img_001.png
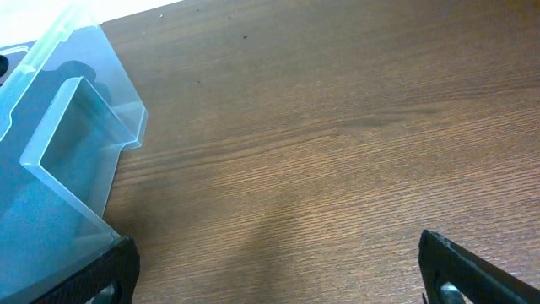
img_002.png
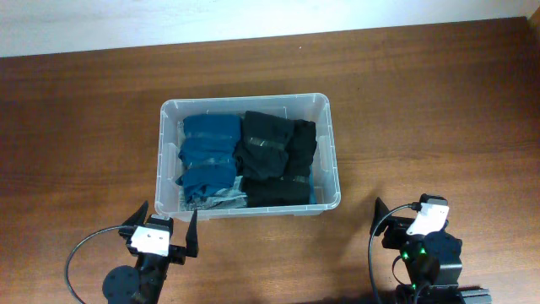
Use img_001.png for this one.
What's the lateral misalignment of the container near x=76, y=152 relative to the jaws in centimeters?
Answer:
16 left
